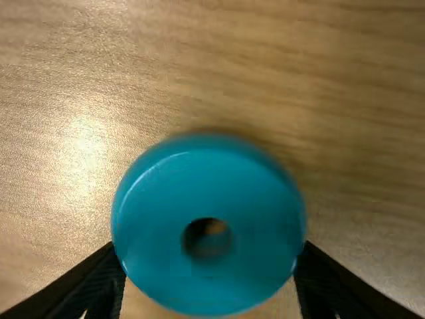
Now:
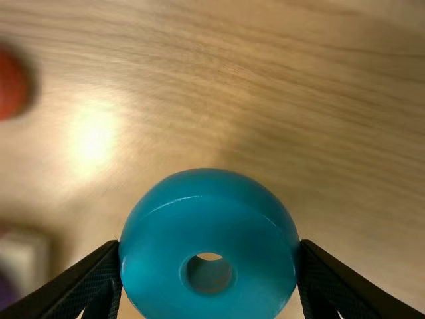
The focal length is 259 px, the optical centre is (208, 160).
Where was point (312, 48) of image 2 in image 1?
[323, 12]
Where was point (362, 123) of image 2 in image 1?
[411, 128]
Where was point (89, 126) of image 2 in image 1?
out of view
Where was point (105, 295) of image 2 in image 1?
on the gripper
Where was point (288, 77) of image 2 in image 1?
[287, 63]
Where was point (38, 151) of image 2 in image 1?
out of view
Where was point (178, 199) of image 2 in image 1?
moved
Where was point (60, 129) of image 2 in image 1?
out of view
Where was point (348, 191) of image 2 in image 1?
[395, 232]
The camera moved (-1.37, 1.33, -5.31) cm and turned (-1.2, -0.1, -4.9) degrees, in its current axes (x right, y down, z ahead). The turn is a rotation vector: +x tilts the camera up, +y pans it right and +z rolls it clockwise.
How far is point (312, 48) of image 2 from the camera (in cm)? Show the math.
Match in image 1: (323, 12)
Lens distortion: small
With the camera's turn undone = (323, 12) rotated by (1.2, 0.1, 4.9) degrees = (338, 15)
Parallax in y = 15 - 48 = -33 px
Pixels from centre = 15 - 160 = -145 px
Depth = (focal length × move down - pixels from centre × move ahead) / parallax = (259 × 1.33 - (-145) × (-5.31)) / (-33) = (344.47 - 769.95) / (-33) = -425.48 / (-33) = 12.9 cm
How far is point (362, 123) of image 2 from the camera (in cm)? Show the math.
Match in image 1: (411, 128)
Lens distortion: too large to triangulate
Depth ≈ 13.9 cm
